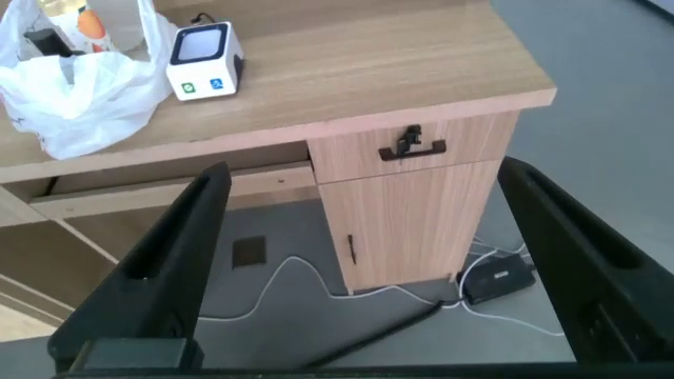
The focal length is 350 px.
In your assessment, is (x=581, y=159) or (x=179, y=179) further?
(x=581, y=159)

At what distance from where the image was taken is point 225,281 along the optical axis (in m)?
1.121

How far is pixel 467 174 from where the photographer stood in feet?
2.122

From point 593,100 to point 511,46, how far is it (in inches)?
50.99

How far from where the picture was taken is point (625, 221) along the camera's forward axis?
117.3cm

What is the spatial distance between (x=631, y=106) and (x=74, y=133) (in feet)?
6.359

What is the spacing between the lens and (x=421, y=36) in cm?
59.3

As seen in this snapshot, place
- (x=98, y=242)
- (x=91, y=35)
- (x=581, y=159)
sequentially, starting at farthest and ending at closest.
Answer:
(x=581, y=159) → (x=98, y=242) → (x=91, y=35)

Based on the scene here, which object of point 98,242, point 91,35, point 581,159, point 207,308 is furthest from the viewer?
point 581,159

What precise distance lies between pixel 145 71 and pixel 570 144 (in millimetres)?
1508

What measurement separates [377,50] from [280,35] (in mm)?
196

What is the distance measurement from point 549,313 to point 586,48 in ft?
4.638

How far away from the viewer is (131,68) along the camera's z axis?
47.1 cm

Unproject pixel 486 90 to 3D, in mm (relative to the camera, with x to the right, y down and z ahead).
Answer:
(217, -141, 495)

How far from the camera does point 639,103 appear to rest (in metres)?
1.484

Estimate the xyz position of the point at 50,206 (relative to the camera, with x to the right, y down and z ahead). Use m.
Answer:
(-0.514, 0.035, 0.618)

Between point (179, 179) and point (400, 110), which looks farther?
point (179, 179)

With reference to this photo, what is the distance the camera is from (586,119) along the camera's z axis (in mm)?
1448

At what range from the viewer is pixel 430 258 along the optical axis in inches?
37.02

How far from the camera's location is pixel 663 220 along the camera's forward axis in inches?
45.73

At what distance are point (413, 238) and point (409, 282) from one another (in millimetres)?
348

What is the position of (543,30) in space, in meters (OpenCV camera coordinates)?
(1.108, -0.837, 1.816)

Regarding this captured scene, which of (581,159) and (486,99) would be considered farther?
(581,159)
